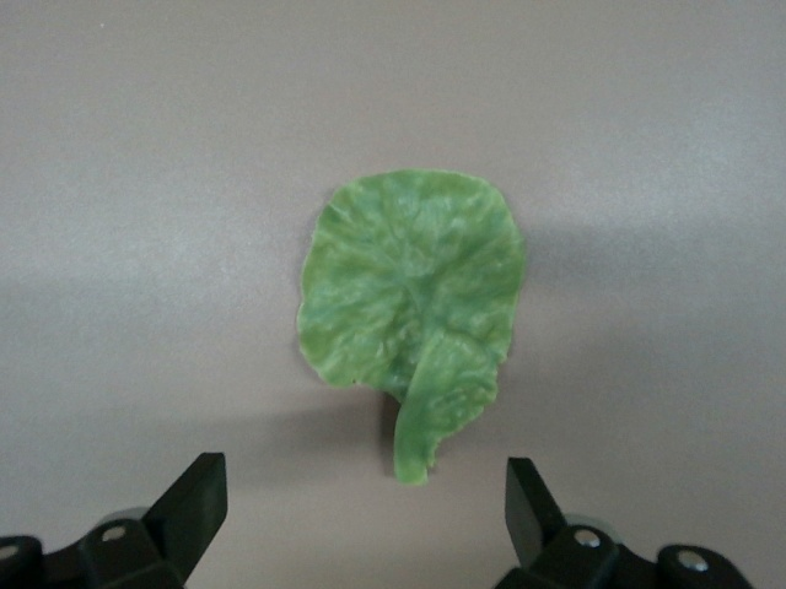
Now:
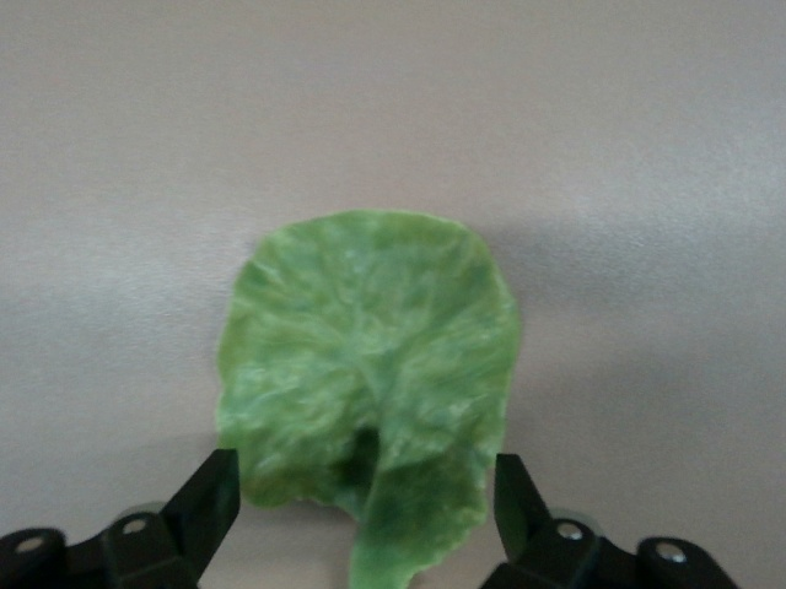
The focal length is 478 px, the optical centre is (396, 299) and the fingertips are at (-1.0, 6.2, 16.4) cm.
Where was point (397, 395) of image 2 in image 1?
[434, 306]
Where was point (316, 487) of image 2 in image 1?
[371, 374]
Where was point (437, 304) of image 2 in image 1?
[465, 241]
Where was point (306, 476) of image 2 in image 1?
[364, 365]
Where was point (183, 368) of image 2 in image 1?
[274, 285]
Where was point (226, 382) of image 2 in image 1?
[307, 295]
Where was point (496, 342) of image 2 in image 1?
[508, 270]
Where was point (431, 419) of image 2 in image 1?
[458, 325]
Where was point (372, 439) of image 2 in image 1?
[413, 339]
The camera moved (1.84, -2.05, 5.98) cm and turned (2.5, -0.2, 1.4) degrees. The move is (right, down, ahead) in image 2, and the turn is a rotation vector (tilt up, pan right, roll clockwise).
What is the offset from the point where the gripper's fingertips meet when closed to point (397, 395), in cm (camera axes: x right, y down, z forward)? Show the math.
Match in image 1: (434, 306)
Lens distortion: small
With the camera's turn undone = (434, 306) rotated by (-2.5, 0.2, -1.4) degrees = (436, 326)
Parallax in y = 326 − 395 = -69 px
Pixels from centre = 326 − 299 = 27 px
Depth = (focal length × move down − pixels from centre × move ahead) / parallax = (478 × (-2.05) − 27 × 5.98) / (-69) = (-979.9 − 161.46) / (-69) = -1141.36 / (-69) = 16.5 cm
Right of the camera = (x − centre x) × depth / focal length = (397 − 396) × 16.5 / 478 = 0.0 cm
Down from the camera = (y − centre y) × depth / focal length = (395 − 299) × 16.5 / 478 = 3.3 cm
Offset = (right, down, depth) − fingertips = (0.0, 3.3, 16.5) − (-1.0, 6.2, 16.4) = (1.0, -2.9, 0.1) cm
Is that point where the fingertips would close? no
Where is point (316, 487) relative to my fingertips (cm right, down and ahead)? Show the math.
Match in image 1: (371, 374)
Lens distortion: small
With the camera's turn undone = (371, 374) rotated by (-2.5, 0.2, -1.4) degrees = (375, 396)
Parallax in y = 396 − 487 = -91 px
Pixels from centre = 396 − 299 = 97 px
Depth = (focal length × move down − pixels from centre × move ahead) / parallax = (478 × (-2.05) − 97 × 5.98) / (-91) = (-979.9 − 580.06) / (-91) = -1559.96 / (-91) = 17.1 cm
Right of the camera = (x − centre x) × depth / focal length = (316 − 396) × 17.1 / 478 = -2.9 cm
Down from the camera = (y − centre y) × depth / focal length = (487 − 299) × 17.1 / 478 = 6.7 cm
Offset = (right, down, depth) − fingertips = (-2.9, 6.7, 17.1) − (-1.0, 6.2, 16.4) = (-1.9, 0.5, 0.7) cm
Is that point where the fingertips would close? maybe
